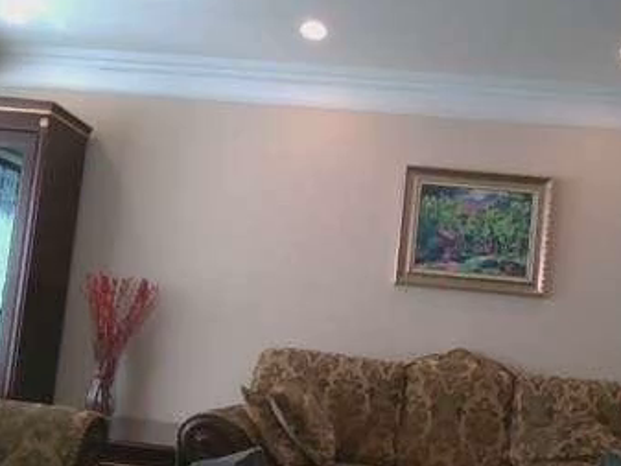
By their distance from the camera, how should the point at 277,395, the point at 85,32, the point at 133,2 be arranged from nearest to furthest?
1. the point at 277,395
2. the point at 133,2
3. the point at 85,32

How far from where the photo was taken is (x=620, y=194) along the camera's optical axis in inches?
139.04

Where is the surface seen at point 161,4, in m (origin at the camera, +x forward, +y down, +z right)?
(3.449, -1.023, -0.659)

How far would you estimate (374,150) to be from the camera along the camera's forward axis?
3.80 metres

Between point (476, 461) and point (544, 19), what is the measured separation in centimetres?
195.6

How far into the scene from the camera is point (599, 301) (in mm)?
3450

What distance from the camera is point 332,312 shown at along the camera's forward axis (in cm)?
367.5

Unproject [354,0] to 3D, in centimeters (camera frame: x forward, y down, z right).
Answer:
(314.8, -98.0, 19.7)

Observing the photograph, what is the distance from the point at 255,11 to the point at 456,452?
2185 mm

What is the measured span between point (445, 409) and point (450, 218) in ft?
3.27

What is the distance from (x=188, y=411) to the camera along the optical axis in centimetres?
364.3

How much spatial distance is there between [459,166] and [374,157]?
44.2 centimetres

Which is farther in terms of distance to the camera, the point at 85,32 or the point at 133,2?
the point at 85,32

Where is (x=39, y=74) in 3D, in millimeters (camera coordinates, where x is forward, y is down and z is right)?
(4185, -847, -1449)

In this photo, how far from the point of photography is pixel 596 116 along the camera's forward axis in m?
3.62

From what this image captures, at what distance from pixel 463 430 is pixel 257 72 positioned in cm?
213.9

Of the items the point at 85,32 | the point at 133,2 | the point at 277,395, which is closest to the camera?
the point at 277,395

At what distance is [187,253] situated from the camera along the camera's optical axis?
3.86m

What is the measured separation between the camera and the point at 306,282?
146.65 inches

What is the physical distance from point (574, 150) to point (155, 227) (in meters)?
2.21

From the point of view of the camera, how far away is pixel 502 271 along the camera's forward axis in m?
3.56
